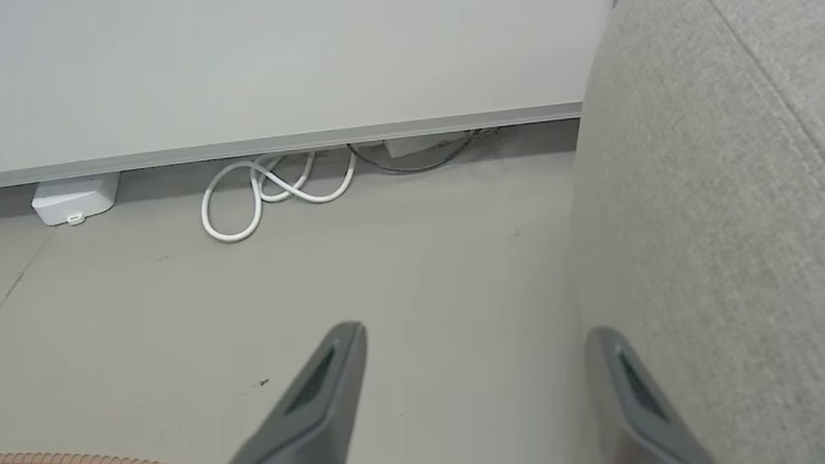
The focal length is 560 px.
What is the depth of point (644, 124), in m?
0.233
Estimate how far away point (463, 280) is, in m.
0.588
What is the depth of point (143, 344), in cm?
56.8
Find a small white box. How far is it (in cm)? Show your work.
Location: (74, 199)
Opposite edges: (32, 206), (115, 196)
Size in the image = sqrt((115 - 32)^2 + (206 - 196)^2) = 84 px
Actual size: about 10.1 cm
Distance = focal length * actual size / size in the image = 560 * 10.1 / 84 = 67.3 cm
